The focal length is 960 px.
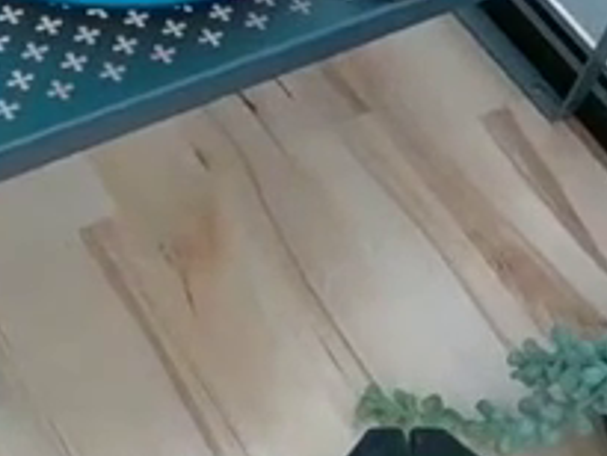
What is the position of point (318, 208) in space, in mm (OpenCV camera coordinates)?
(7, -8, 433)

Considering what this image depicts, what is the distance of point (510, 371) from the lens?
400 millimetres

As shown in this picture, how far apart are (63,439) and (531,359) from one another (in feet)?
0.581

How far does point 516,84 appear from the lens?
49.5cm

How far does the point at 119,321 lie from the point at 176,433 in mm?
53

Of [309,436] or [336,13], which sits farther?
[309,436]

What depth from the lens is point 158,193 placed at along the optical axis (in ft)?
1.391

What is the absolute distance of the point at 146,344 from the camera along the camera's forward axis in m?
0.383

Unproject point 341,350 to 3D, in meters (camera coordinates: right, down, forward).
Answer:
(0.016, 0.051, 0.394)

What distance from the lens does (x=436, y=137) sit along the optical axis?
468 millimetres

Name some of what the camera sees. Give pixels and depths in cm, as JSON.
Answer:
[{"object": "trailing sprig", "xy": [569, 392], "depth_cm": 34.3}]

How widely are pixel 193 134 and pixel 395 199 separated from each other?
0.097 metres

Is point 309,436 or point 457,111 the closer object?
point 309,436

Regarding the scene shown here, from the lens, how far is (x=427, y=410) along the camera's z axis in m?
0.378

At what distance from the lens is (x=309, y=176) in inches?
17.40

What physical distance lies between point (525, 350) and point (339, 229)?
0.353ft

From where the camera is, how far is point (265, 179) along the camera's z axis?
43.7 cm
